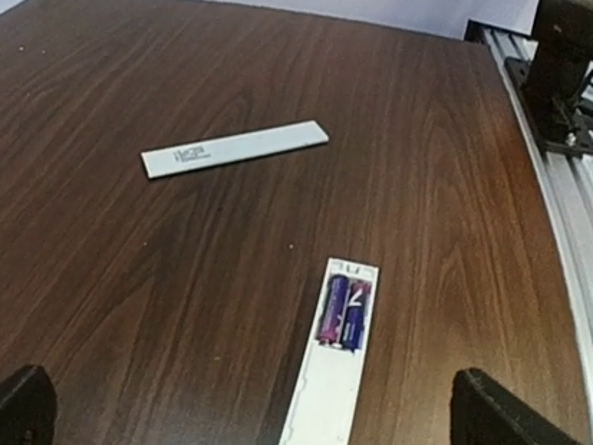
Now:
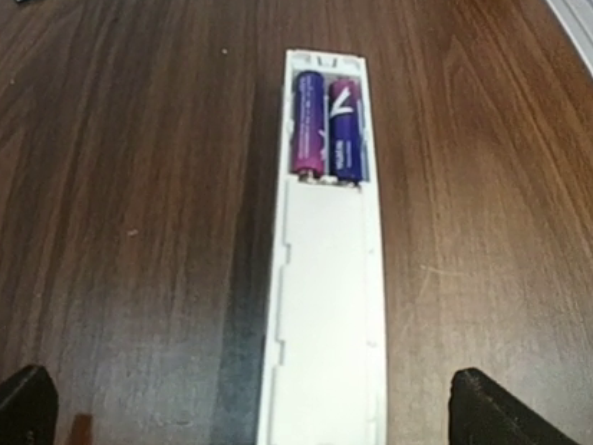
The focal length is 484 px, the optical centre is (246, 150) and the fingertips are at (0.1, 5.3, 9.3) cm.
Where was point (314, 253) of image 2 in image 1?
[319, 386]
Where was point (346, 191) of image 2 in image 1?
[345, 354]
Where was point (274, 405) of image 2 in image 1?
out of view
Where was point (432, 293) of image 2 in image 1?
[391, 421]
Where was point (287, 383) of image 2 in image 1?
out of view
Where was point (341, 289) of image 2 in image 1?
[329, 407]
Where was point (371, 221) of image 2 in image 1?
[356, 373]
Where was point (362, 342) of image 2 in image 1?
[335, 437]
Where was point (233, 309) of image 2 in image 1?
[270, 410]
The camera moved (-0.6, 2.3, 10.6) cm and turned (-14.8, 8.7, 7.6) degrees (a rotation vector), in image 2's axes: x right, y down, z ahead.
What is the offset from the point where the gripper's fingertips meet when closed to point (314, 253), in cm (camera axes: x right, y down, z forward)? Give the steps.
In image 1: (319, 386)
Lens distortion: too large to triangulate
Depth by eye ~ 12.2 cm
Right of the camera = (x - centre x) * depth / focal length = (314 - 246) * 12.2 / 484 = 1.7 cm
Down from the camera = (y - centre y) * depth / focal length = (253 - 150) * 12.2 / 484 = 2.6 cm
From the fingertips = (right, down, depth) - fingertips = (1.7, 2.6, 12.2) - (0.1, 5.3, 9.3) = (1.6, -2.7, 2.9) cm
Would closing now pinch that exact spot? no
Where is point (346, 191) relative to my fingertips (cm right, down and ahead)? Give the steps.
In image 1: (345, 354)
Lens distortion: too large to triangulate
Depth by eye ~ 13.5 cm
Right of the camera = (x - centre x) * depth / focal length = (346 - 246) * 13.5 / 484 = 2.8 cm
Down from the camera = (y - centre y) * depth / focal length = (191 - 150) * 13.5 / 484 = 1.1 cm
From the fingertips = (right, down, depth) - fingertips = (2.8, 1.1, 13.5) - (0.1, 5.3, 9.3) = (2.7, -4.2, 4.2) cm
Would closing now pinch that exact spot? no
